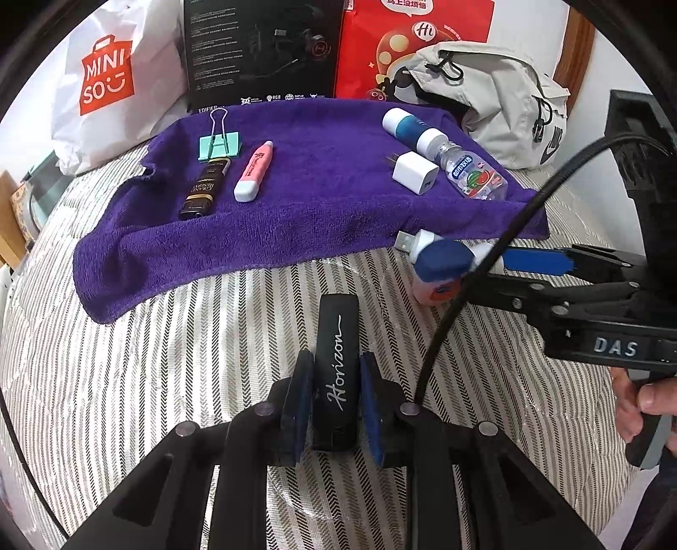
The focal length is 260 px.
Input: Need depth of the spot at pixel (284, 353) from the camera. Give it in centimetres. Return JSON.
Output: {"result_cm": 12.8}
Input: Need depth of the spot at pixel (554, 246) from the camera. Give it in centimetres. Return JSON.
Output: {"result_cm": 19.9}
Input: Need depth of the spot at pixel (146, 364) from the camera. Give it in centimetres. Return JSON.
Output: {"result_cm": 11.4}
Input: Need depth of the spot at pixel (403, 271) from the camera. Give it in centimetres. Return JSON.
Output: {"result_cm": 16.1}
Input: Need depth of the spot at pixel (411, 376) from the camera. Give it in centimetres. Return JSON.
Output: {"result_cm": 12.5}
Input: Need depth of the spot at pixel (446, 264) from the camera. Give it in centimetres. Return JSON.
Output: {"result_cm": 12.4}
